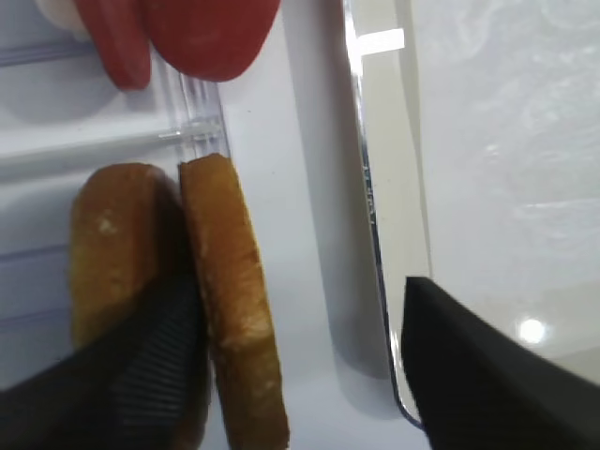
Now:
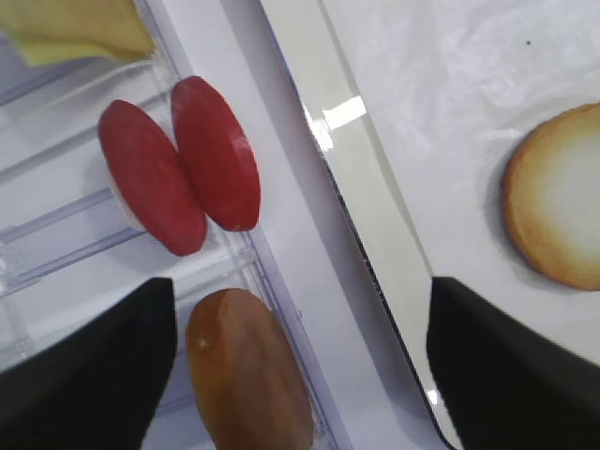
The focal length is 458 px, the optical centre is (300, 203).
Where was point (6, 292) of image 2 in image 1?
out of view
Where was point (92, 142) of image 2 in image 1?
out of view
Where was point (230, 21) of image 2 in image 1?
out of view
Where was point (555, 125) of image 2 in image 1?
out of view
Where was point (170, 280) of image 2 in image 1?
on the gripper
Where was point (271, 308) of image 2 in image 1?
hidden
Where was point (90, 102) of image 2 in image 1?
out of view
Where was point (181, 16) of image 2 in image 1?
out of view
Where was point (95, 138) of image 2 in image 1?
out of view
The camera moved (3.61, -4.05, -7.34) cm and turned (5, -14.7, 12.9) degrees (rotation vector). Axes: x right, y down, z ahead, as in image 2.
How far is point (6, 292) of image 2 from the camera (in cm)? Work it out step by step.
In image 1: out of view, so can't triangulate
Depth ~ 30.4 cm
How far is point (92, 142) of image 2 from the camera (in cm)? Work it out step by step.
In image 1: out of view, so can't triangulate
Depth ~ 28.9 cm
